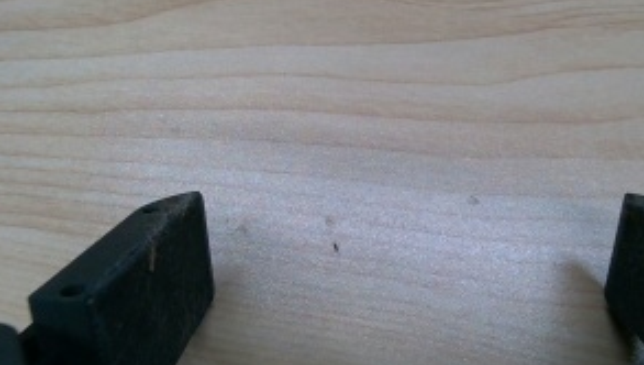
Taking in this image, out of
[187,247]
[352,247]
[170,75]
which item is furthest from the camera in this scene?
[170,75]

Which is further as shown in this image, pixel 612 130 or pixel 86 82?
pixel 86 82

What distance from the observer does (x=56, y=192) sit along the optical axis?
0.383 feet

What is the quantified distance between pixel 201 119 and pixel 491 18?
8.5 cm

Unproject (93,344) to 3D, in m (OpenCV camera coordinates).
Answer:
(-0.028, 0.020, 0.060)

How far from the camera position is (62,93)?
0.432ft

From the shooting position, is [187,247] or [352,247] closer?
[187,247]

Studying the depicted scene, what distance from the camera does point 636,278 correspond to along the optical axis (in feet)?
0.250

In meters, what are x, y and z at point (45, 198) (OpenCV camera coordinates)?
(-0.063, 0.004, 0.116)

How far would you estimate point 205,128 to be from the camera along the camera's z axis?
4.82 inches

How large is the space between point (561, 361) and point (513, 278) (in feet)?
0.061

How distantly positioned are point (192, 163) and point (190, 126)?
0.011 m

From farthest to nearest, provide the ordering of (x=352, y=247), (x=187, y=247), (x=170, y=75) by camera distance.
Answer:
1. (x=170, y=75)
2. (x=352, y=247)
3. (x=187, y=247)

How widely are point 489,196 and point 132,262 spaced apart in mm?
76

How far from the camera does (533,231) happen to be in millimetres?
102

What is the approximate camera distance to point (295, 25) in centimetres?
13.8

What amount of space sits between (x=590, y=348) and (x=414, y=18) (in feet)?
0.317

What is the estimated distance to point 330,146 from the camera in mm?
117

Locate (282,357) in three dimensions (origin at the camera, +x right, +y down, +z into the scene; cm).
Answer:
(-0.8, 3.4, 9.4)

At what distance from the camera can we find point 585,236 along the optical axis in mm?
100

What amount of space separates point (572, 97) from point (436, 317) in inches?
2.72

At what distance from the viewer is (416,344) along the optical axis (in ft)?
0.303

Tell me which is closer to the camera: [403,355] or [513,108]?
[403,355]
